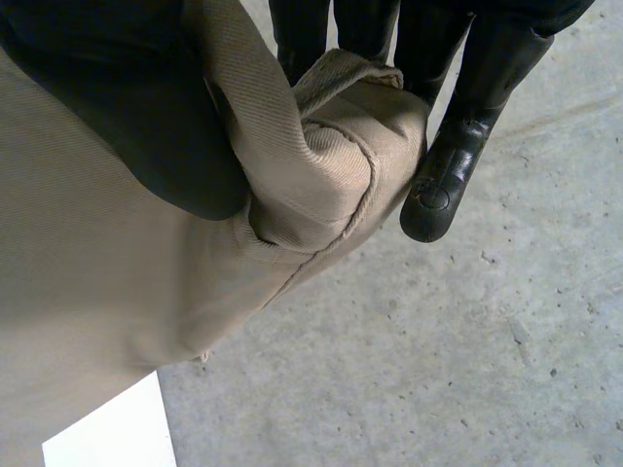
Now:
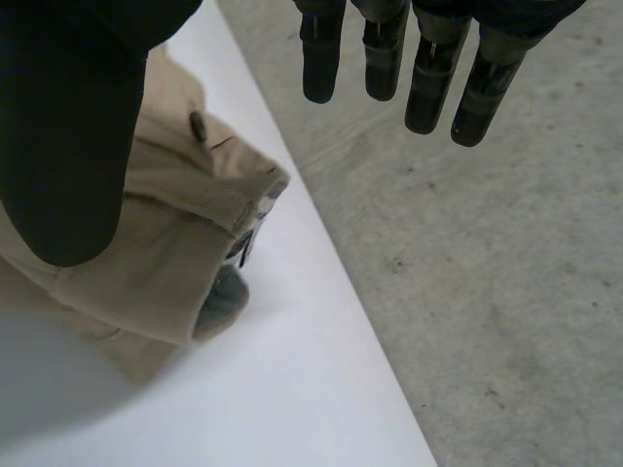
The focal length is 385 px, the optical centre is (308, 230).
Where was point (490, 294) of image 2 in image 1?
[268, 408]
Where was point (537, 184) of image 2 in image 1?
[319, 325]
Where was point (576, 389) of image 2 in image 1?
out of view
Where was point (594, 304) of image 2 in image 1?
[338, 428]
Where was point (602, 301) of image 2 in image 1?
[343, 427]
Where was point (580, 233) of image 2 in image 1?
[340, 371]
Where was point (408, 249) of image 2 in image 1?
[213, 357]
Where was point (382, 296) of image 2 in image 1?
[182, 395]
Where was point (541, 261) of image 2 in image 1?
[310, 388]
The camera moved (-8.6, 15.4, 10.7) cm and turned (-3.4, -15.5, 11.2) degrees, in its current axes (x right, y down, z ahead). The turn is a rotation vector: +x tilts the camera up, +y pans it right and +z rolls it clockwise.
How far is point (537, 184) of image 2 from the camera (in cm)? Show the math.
Same point in image 1: (319, 325)
Lens distortion: small
Corrected for the turn = (319, 325) rotated by (3.4, 15.5, -11.2) degrees = (442, 291)
Shift in y = 291 − 184 = 107 px
Pixels from centre = 291 − 230 = 61 px
Depth = (focal length × move down − pixels from centre × move ahead) ÷ shift = (385 × 15.4 − 61 × 10.7) ÷ 107 = (5929 − 652.7) ÷ 107 = 5276.3 ÷ 107 = 49.3 cm
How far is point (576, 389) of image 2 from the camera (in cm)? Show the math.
Same point in image 1: out of view, so can't triangulate
Depth by eye ≈ 45.7 cm
